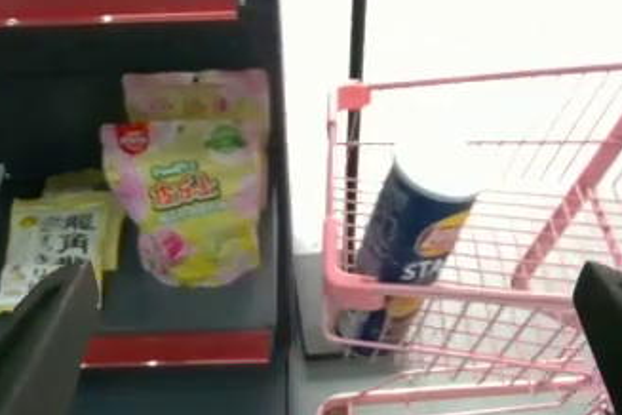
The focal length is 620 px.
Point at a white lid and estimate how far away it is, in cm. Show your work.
Pixel: (436, 162)
Edges: (398, 171), (478, 171)
Size in the image = 478 - 398 = 80 px
Physical size ~ 5.5 cm
Distance = focal length * physical size / size in the image = 620 * 5.5 / 80 = 42.6 cm
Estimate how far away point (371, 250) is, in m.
0.482
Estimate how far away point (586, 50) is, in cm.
217.7
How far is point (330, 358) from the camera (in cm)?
131.3
